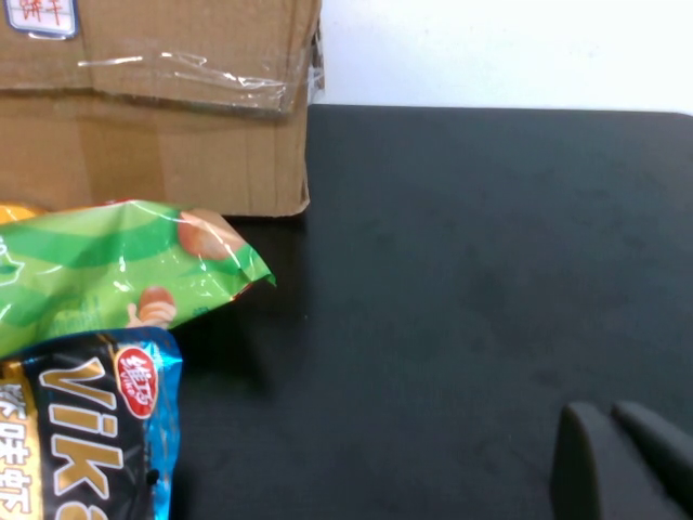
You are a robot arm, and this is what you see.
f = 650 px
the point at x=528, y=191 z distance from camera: 22.1 inches
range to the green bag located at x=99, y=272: 14.4 inches
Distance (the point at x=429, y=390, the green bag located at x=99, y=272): 7.9 inches
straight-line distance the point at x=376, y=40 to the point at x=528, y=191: 8.3 inches
